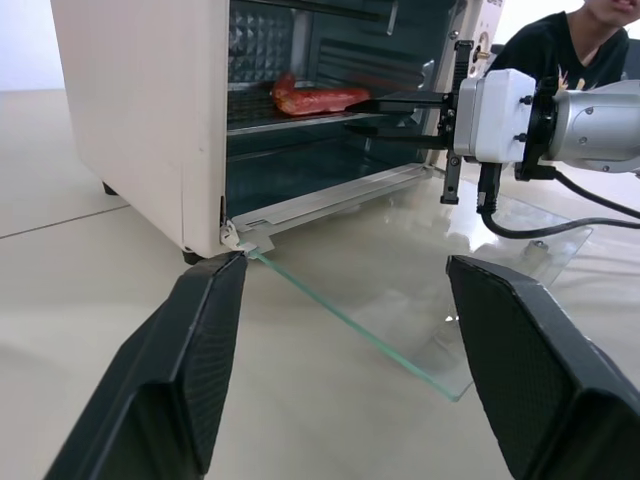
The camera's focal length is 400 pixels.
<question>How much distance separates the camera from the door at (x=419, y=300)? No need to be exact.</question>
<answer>25 centimeters.</answer>
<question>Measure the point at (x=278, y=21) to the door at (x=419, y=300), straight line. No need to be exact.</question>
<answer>35 centimeters.</answer>
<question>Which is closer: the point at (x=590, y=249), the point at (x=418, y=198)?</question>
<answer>The point at (x=590, y=249).</answer>
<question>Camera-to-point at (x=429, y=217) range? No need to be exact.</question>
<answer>36 centimeters.</answer>
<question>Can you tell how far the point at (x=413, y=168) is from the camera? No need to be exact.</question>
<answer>38 centimeters.</answer>
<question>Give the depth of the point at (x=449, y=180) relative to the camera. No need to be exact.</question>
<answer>28 centimeters.</answer>
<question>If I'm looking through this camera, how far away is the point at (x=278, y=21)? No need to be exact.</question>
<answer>43 centimeters.</answer>
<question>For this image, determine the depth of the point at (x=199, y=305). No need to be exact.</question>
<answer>7 centimeters.</answer>
